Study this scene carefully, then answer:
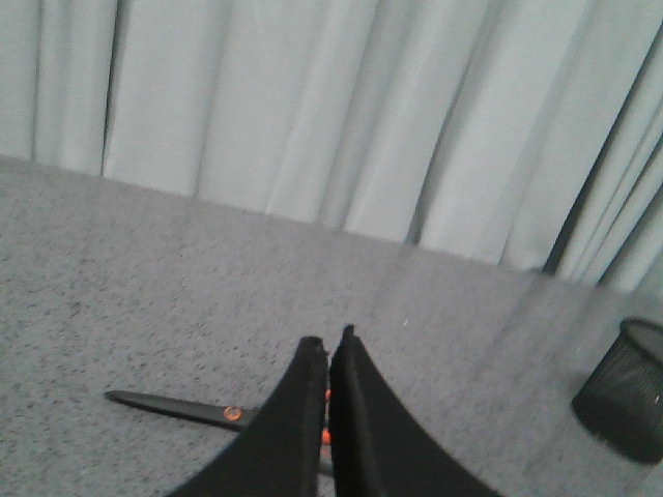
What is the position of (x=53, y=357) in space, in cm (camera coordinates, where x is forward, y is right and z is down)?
(34.2, -18.5, 8.6)

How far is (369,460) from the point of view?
0.069 m

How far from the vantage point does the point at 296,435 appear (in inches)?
2.94

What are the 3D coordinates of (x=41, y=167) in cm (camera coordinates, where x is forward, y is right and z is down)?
(56.6, -31.8, -6.7)

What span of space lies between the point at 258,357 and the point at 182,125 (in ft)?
0.991

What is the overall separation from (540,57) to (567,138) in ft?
0.486

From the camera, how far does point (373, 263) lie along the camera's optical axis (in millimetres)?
623

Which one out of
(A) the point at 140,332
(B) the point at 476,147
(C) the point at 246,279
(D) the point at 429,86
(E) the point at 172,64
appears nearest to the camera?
(A) the point at 140,332

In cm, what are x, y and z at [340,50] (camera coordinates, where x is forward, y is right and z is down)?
(56.1, 0.9, -19.5)

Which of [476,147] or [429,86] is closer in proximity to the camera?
[429,86]

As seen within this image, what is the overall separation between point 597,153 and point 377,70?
0.347 m

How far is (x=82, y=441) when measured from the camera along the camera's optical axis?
0.971ft

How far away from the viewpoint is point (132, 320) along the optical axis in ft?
1.305

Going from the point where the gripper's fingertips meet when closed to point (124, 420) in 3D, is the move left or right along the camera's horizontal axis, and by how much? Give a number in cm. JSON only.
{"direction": "left", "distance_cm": 12.7}

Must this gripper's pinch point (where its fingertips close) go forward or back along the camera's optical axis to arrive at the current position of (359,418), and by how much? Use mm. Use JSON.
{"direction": "back", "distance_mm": 37}

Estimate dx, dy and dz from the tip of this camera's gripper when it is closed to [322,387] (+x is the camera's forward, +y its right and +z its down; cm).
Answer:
(-2.7, -0.1, -0.5)

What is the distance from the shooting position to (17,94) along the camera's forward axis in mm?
541

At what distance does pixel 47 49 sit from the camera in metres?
0.532

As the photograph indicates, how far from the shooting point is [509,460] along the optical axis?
15.66 inches

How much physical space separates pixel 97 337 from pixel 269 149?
0.323 m

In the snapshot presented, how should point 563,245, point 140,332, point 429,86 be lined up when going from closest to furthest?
1. point 140,332
2. point 429,86
3. point 563,245

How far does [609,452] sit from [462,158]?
373mm

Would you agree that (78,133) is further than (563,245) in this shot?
No

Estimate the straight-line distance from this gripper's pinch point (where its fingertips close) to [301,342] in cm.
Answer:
1.5

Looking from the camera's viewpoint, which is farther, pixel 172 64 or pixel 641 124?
pixel 641 124

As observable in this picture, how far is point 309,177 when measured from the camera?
63.5cm

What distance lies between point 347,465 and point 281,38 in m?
0.561
